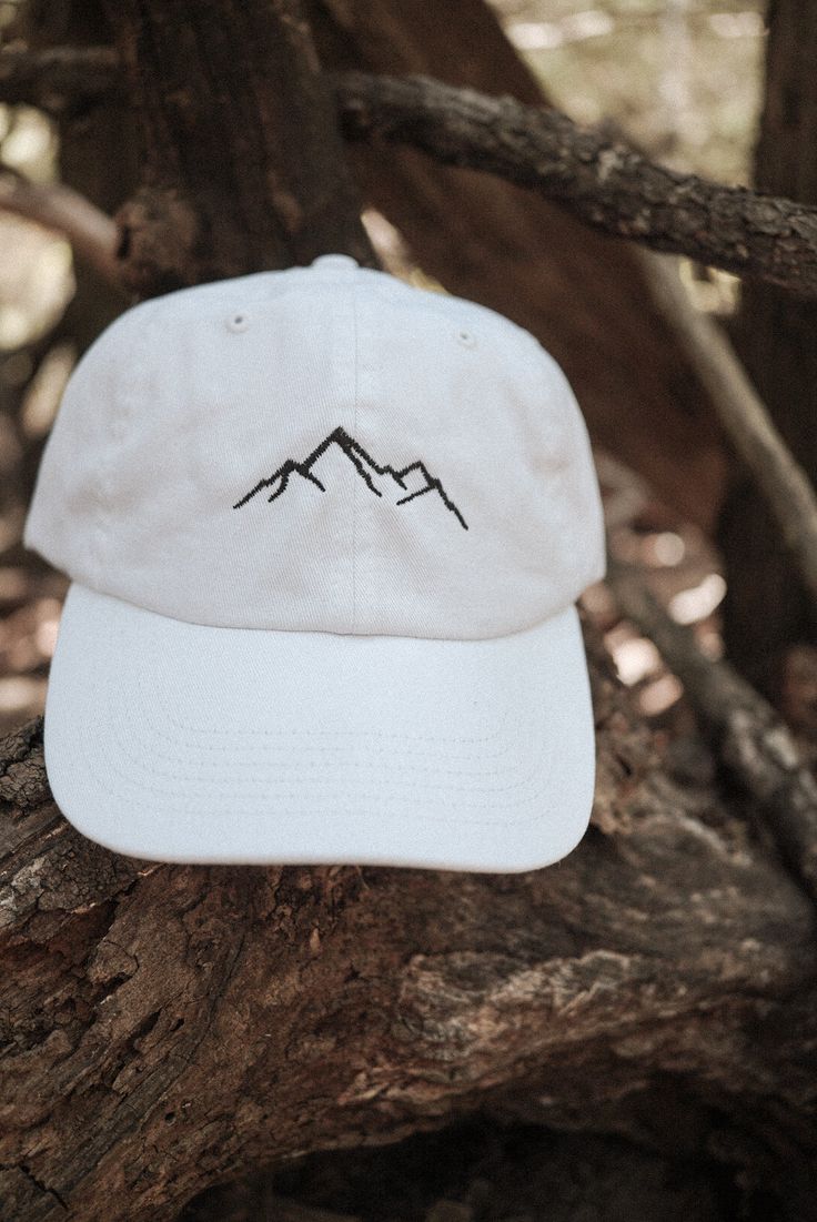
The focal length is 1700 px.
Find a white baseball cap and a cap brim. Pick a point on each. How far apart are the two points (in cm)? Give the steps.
White baseball cap: pixel (322, 582), depth: about 52.7 cm
Cap brim: pixel (316, 740), depth: about 50.4 cm
Offset across the image: about 4.8 cm
Depth offset = 52.7 - 50.4 = 2.3 cm
Total distance = sqrt(offset across the image^2 + depth offset^2) = sqrt(4.8^2 + 2.3^2) = 5.3 cm
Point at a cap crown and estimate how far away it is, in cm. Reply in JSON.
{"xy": [322, 461], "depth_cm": 53.2}
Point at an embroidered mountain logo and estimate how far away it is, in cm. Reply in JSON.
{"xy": [362, 466], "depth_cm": 53.2}
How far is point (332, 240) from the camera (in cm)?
65.5
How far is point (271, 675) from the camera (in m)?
0.520
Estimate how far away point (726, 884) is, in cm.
64.6
